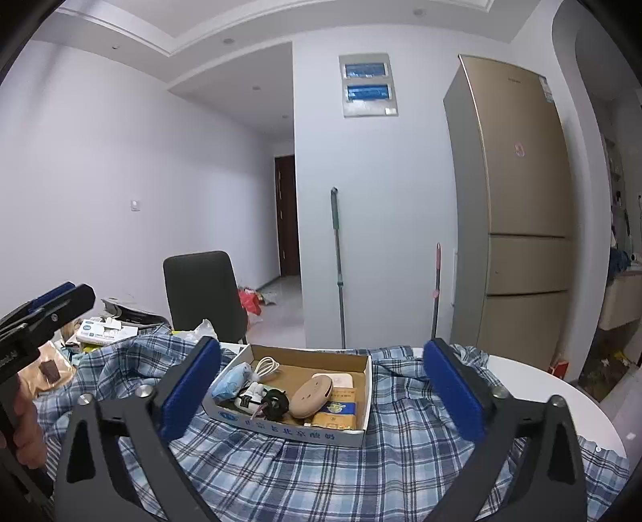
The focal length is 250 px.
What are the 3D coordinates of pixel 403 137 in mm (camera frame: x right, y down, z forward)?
(483, -756, 1226)

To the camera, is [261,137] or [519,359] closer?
[519,359]

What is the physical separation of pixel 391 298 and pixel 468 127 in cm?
103.1

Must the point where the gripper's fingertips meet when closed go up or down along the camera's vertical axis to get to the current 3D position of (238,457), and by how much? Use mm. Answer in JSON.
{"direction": "down", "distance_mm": 205}

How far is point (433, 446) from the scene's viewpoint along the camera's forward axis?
0.771 feet

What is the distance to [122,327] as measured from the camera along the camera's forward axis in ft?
1.535

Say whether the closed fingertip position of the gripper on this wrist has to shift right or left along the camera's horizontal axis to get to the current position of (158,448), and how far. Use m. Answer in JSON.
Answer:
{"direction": "left", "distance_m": 0.044}

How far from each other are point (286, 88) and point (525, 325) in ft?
9.159

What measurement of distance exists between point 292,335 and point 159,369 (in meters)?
1.920

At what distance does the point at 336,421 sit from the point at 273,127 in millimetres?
3789

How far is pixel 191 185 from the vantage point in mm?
2130

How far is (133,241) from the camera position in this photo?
1491 mm

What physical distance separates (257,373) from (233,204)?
2861mm

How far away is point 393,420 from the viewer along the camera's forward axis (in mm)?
303

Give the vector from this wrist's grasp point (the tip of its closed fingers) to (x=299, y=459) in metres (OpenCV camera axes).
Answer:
(-0.027, 0.203, 0.112)

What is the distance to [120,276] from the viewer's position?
53.73 inches

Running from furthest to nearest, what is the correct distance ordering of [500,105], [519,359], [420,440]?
1. [519,359]
2. [500,105]
3. [420,440]

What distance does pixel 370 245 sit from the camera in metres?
1.393

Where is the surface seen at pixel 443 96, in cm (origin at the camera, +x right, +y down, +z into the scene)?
(75.0, -103.6, 108.3)

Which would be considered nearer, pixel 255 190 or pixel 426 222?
pixel 426 222

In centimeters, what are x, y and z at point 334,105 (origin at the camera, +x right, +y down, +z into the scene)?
(9.2, -99.7, 127.3)

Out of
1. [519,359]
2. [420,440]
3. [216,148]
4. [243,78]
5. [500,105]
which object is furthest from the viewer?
[216,148]

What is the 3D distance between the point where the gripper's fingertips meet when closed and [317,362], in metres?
0.343

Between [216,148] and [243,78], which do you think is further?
[216,148]

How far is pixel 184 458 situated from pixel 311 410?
193mm

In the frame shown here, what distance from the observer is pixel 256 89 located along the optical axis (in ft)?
6.555

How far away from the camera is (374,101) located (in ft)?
3.974
